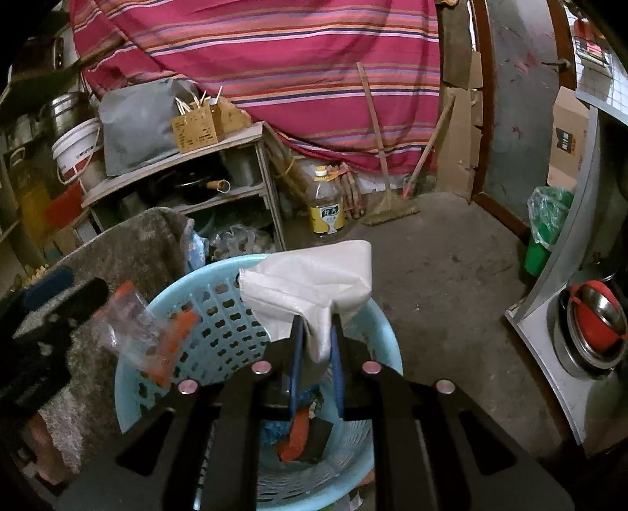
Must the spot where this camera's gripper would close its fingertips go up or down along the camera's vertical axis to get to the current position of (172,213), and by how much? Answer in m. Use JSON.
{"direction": "up", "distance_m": 0.136}

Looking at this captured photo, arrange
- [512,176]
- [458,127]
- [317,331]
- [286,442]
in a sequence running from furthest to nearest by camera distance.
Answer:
[458,127] > [512,176] > [286,442] > [317,331]

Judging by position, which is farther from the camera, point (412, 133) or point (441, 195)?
point (441, 195)

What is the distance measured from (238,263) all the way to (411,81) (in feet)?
4.246

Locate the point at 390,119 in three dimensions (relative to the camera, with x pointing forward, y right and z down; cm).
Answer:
(107.3, 39.0, -72.1)

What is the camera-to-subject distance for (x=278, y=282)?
0.138 m

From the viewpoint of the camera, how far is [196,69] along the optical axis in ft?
2.337

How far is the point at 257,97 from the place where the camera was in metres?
0.881

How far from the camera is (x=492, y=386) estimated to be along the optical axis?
0.518 meters

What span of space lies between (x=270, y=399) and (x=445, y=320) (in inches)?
32.50

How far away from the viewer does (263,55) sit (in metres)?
0.757

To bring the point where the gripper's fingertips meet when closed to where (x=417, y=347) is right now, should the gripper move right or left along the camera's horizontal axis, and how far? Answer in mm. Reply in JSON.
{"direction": "right", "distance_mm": 320}

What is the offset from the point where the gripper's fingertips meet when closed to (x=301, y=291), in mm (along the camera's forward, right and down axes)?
(4, -9, -18)

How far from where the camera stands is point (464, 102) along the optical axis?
98.1cm

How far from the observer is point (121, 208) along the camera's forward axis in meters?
0.758

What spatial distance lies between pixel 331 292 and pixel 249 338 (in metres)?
0.232

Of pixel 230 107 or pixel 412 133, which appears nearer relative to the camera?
pixel 230 107

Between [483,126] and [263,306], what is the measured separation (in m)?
1.457

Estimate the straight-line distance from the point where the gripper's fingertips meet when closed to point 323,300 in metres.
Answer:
0.015

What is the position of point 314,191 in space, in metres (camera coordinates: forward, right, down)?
(1.031, -0.004, -0.289)

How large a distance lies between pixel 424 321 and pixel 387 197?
68.6cm

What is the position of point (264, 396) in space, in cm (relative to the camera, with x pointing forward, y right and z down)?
(6.8, -1.6, 4.5)

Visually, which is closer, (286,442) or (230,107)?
(286,442)

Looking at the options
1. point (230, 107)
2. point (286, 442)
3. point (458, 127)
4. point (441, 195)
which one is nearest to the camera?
point (286, 442)

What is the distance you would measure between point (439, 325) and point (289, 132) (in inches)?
40.37

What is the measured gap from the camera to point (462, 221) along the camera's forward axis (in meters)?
1.135

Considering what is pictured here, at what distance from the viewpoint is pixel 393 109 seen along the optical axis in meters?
1.039
